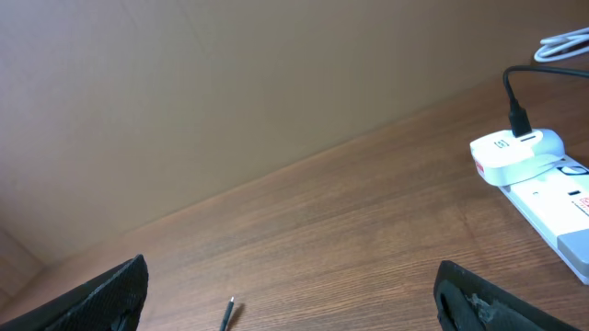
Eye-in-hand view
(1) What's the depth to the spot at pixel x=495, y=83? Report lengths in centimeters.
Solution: 52.2
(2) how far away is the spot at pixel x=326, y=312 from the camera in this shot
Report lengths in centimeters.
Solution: 30.0
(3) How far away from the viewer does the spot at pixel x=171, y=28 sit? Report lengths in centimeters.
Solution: 55.2
